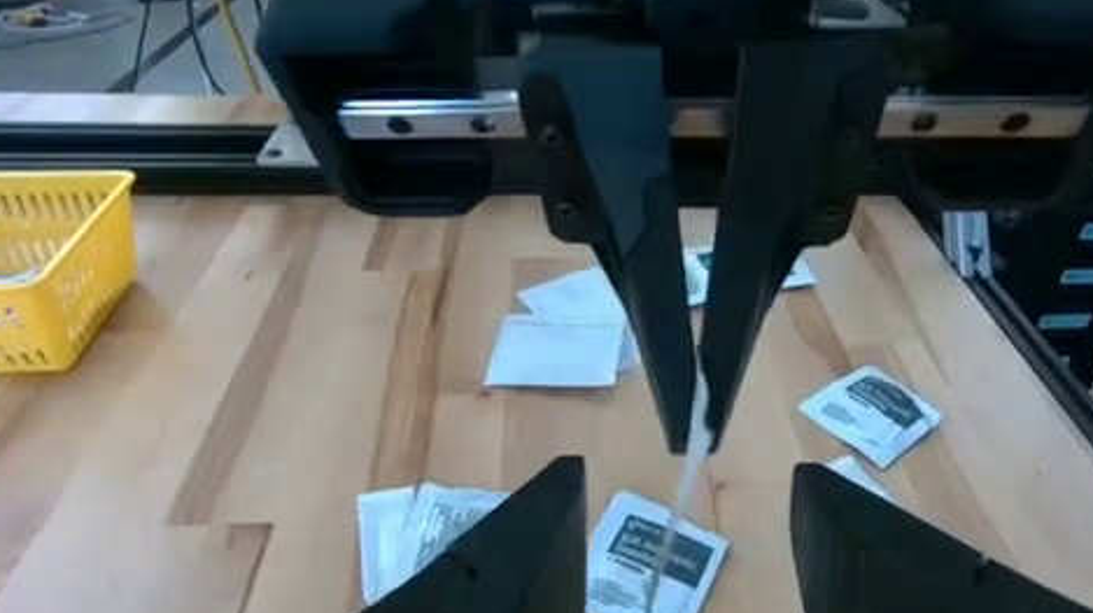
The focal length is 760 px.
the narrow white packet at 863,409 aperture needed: 0.05 metres
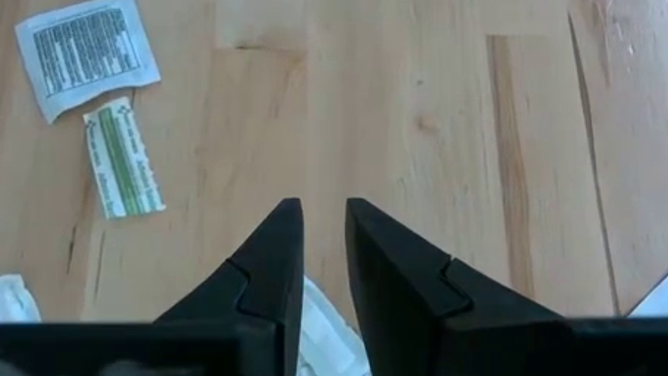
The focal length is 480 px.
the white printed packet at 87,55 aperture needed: 0.05 metres
